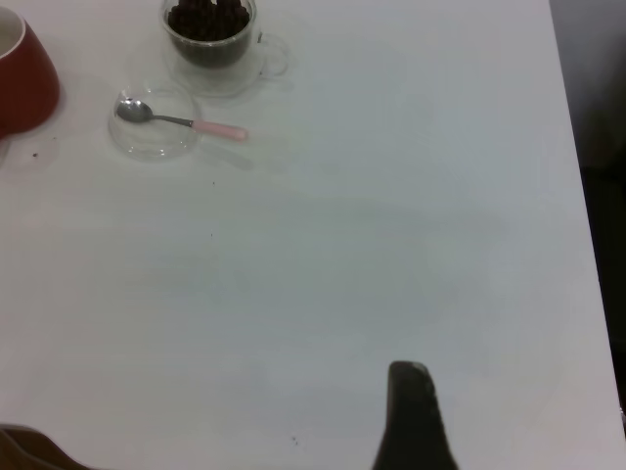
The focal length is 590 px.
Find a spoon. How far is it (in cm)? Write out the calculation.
Location: (135, 112)
Endpoints: (116, 108), (246, 130)
Size in pixels = √((246 - 116)² + (130 - 108)²) = 132 px
Physical size ≈ 12.6 cm
Distance from the camera = focal length · physical size / size in pixels = 590 · 12.6 / 132 = 56.3 cm
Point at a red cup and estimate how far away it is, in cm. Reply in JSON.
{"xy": [29, 80], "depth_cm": 52.5}
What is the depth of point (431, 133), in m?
0.587
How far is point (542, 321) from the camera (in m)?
0.499
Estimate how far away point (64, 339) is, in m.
0.472
